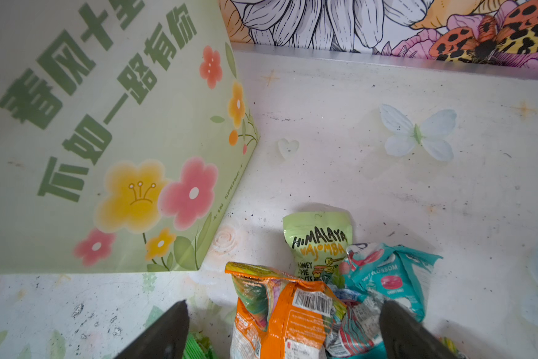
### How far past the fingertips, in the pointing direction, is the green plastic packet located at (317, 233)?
Approximately 141 mm

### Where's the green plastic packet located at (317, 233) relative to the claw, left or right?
Right

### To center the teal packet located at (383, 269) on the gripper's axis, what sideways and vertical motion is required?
Right by 97 mm; down by 61 mm

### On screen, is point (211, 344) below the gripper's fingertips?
Yes

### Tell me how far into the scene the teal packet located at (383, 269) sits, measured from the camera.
Approximately 197 mm

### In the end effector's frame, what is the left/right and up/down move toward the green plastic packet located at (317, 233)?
Right by 43 mm; down by 63 mm

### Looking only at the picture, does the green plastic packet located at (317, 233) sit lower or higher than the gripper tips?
Higher

